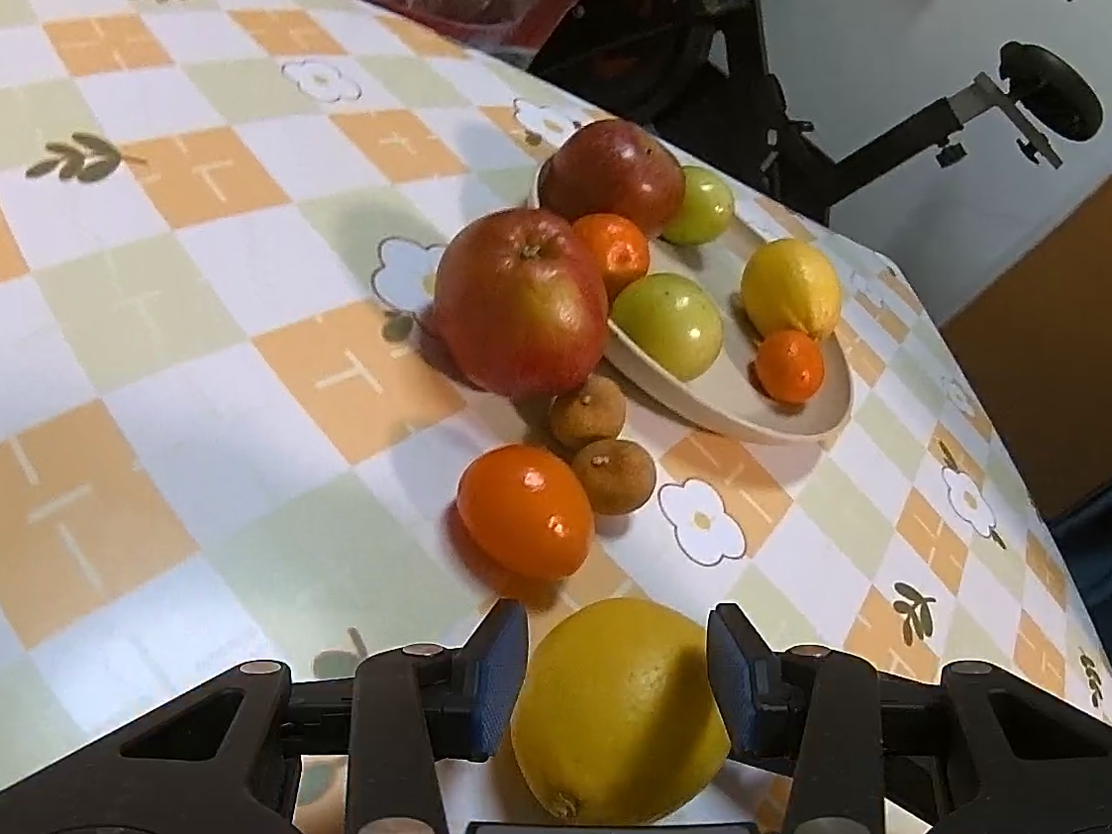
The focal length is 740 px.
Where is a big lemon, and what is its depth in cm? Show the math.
Location: (790, 281)
Edges: (741, 286), (840, 288)
Size in the image = sqrt((840 - 741)^2 + (288 - 286)^2) = 99 px
Physical size ≈ 5.4 cm
Depth = focal length * physical size / size in the image = 740 * 5.4 / 99 = 40.4 cm
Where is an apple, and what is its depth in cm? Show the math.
Location: (521, 294)
Edges: (462, 229), (580, 383)
Size in the image = sqrt((580 - 462)^2 + (383 - 229)^2) = 194 px
Physical size ≈ 6.4 cm
Depth = focal length * physical size / size in the image = 740 * 6.4 / 194 = 24.4 cm
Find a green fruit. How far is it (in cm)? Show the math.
Location: (669, 317)
Edges: (635, 282), (714, 361)
Size in the image = sqrt((714 - 635)^2 + (361 - 282)^2) = 112 px
Physical size ≈ 4.5 cm
Depth = focal length * physical size / size in the image = 740 * 4.5 / 112 = 29.7 cm
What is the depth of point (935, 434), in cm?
48.3
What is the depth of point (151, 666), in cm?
14.3
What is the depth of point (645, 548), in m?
0.263
